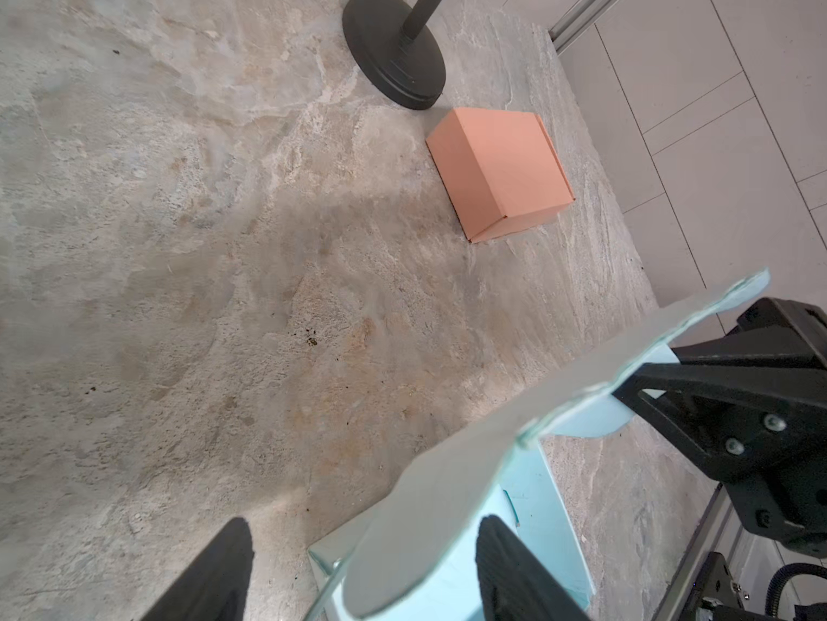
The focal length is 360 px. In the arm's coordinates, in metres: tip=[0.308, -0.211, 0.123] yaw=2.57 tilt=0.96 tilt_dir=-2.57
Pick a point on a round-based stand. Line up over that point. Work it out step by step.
Round-based stand: at (401, 64)
Spot straight below the gripper: (241, 510)
Error right in the picture ≈ 0.095 m
Error up in the picture ≈ 0.348 m
Picture right, in the arm's axes = (cos(yaw), sin(yaw)) = (cos(2.57), sin(2.57)) = (-0.841, 0.541)
Picture up, in the arm's axes = (-sin(yaw), cos(yaw)) = (-0.541, -0.841)
Move = error right * picture right + error up * picture up = 0.095 * (-0.841, 0.541) + 0.348 * (-0.541, -0.841) = (-0.268, -0.241) m
Target = tip + move = (0.308, -0.211) + (-0.268, -0.241) = (0.040, -0.452) m
Length of the move = sqrt((-0.268)^2 + (-0.241)^2) = 0.360 m
Already lined up (within 0.02 m)? 0.360 >= 0.02, so no
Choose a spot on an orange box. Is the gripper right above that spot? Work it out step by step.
Orange box: at (498, 165)
Spot straight below the gripper: (241, 510)
Error right in the picture ≈ 0.185 m
Error up in the picture ≈ 0.261 m
Picture right, in the arm's axes = (cos(yaw), sin(yaw)) = (cos(2.57), sin(2.57)) = (-0.841, 0.541)
Picture up, in the arm's axes = (-sin(yaw), cos(yaw)) = (-0.541, -0.841)
Move = error right * picture right + error up * picture up = 0.185 * (-0.841, 0.541) + 0.261 * (-0.541, -0.841) = (-0.297, -0.119) m
Target = tip + move = (0.308, -0.211) + (-0.297, -0.119) = (0.011, -0.330) m
Length of the move = sqrt((-0.297)^2 + (-0.119)^2) = 0.320 m
Lined up (within 0.02 m)? 0.320 >= 0.02, so no
